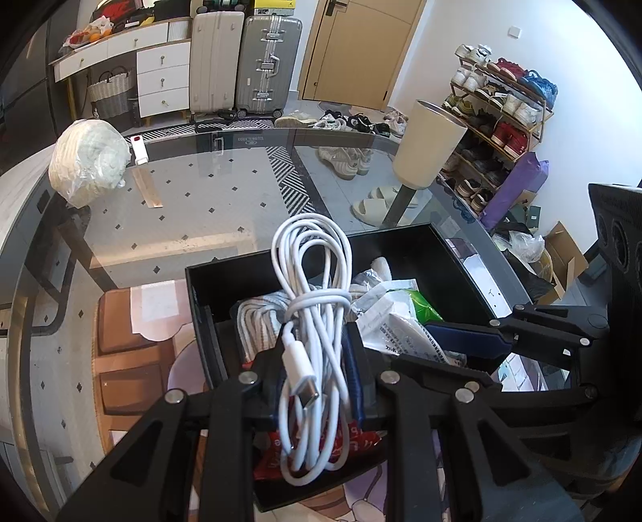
Q: Distance of the surface at column 324, row 301 relative to the surface at column 365, row 87?
A: 244.5 cm
Q: Would you say the surface at column 173, row 344 lies more than 29 cm from where the camera is?
A: Nope
Q: Compute the depth of the surface at column 445, row 367 in camera coordinates.
A: 9.9 cm
Q: is the surface at column 365, row 87 more distant from the lens than the surface at column 305, row 241
A: Yep
Q: Is the surface at column 324, row 301 out past 6 cm from the camera?
A: Yep
Q: What's the distance from my viewpoint to the surface at column 479, row 218?
A: 119.3 cm
